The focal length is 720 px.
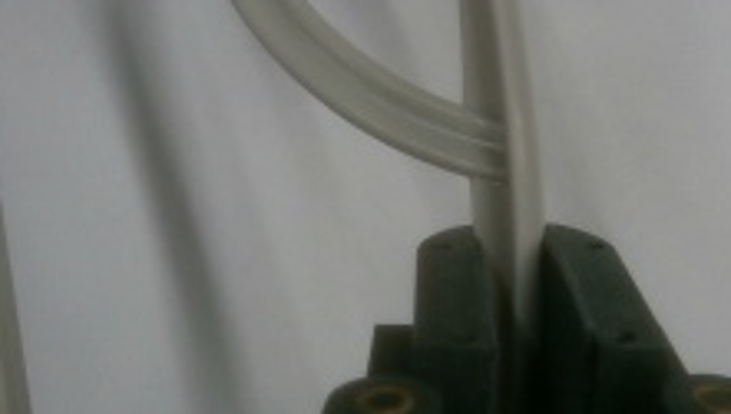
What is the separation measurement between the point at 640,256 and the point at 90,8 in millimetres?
165

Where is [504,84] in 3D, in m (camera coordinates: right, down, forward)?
(0.017, -0.015, 0.086)

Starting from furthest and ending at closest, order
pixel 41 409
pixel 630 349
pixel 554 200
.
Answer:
pixel 554 200 > pixel 41 409 > pixel 630 349

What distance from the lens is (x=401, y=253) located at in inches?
7.64

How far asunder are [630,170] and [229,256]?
4.64 inches

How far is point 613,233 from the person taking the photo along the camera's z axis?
20.4 centimetres

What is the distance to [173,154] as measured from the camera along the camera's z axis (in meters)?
0.192

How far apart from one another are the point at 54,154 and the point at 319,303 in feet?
0.246

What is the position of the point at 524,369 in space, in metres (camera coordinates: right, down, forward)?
(0.020, 0.020, 0.087)

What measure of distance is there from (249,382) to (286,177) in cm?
5.4

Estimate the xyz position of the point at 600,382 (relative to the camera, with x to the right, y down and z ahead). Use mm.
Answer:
(24, 18, 70)

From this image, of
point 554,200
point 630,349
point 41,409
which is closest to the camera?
point 630,349

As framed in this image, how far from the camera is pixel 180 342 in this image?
18.1 centimetres

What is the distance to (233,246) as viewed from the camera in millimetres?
188

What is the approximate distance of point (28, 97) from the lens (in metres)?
0.190

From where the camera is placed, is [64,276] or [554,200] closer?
[64,276]

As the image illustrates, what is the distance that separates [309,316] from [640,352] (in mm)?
126

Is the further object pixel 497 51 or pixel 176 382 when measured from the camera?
pixel 176 382

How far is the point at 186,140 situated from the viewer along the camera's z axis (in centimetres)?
19.3

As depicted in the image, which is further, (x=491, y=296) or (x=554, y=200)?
(x=554, y=200)

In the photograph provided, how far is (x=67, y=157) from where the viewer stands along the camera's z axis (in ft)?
0.616

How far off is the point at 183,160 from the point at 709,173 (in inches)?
6.07

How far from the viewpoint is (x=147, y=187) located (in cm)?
18.9
